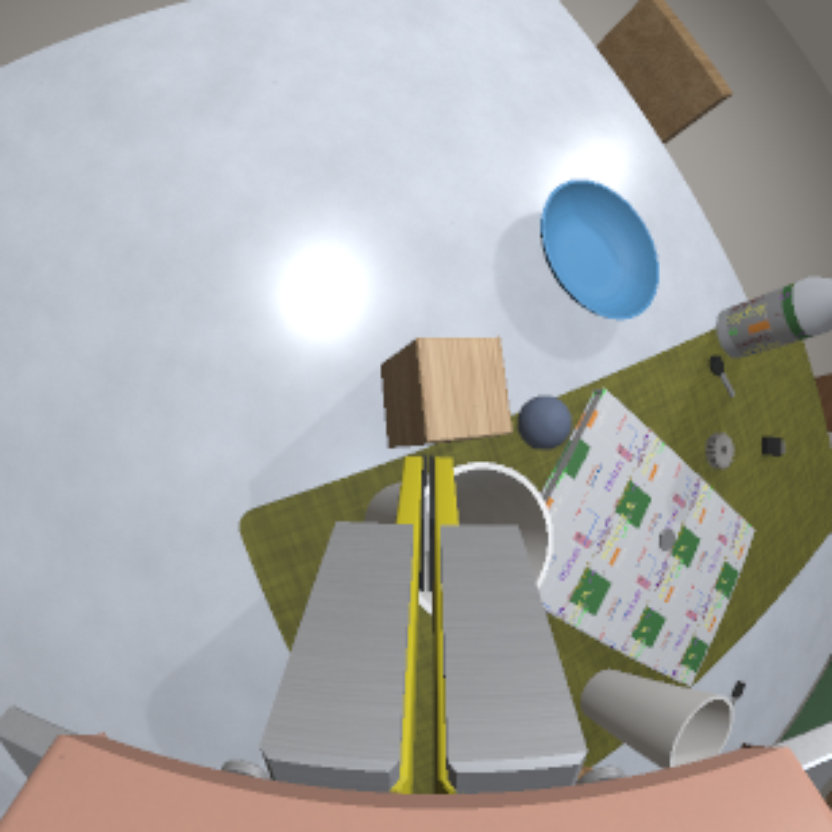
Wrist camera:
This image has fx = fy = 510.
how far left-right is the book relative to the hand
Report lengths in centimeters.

That's 15 centimetres to the right.

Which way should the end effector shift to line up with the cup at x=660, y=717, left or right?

Right, no doubt.

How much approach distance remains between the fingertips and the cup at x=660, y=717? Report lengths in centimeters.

7 centimetres forward.

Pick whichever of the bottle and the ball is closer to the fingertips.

closer: the ball

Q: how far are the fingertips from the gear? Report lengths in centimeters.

About 40 centimetres straight-line.

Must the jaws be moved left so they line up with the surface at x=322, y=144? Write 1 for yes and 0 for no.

1

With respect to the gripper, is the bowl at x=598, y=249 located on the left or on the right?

Right, no doubt.

